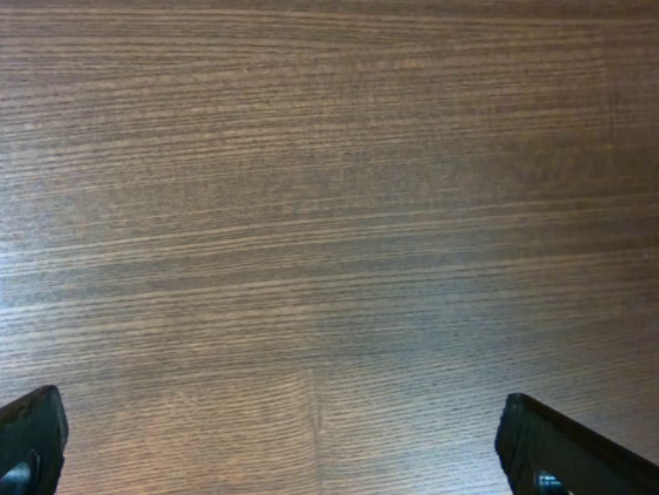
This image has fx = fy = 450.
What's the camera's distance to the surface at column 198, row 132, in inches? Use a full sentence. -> Along the camera's viewing axis, the surface at column 198, row 132 is 8 in out.
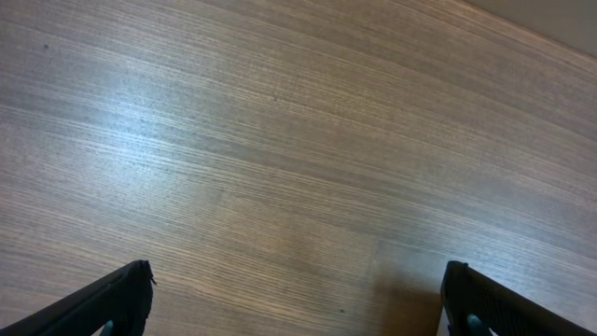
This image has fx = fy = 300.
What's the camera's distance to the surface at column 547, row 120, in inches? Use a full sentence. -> Along the camera's viewing axis, the surface at column 547, row 120 is 14 in out.
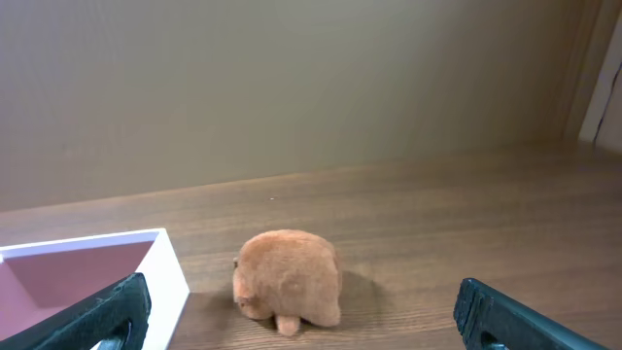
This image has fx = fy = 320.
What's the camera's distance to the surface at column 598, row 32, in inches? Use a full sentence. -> Along the camera's viewing axis, the surface at column 598, row 32 is 21 in out.
